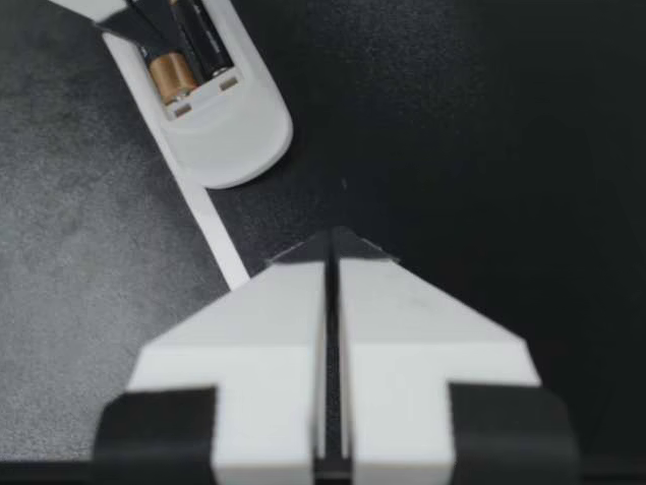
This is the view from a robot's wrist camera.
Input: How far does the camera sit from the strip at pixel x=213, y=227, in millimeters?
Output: 260 millimeters.
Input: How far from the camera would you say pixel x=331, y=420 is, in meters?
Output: 0.243 meters.
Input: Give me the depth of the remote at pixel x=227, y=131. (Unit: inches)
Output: 9.3 inches.
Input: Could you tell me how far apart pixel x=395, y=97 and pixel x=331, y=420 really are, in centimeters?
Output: 12.6 centimeters.
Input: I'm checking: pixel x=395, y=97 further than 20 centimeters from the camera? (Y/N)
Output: Y.
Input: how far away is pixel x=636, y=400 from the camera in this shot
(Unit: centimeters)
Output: 22.9 centimeters.
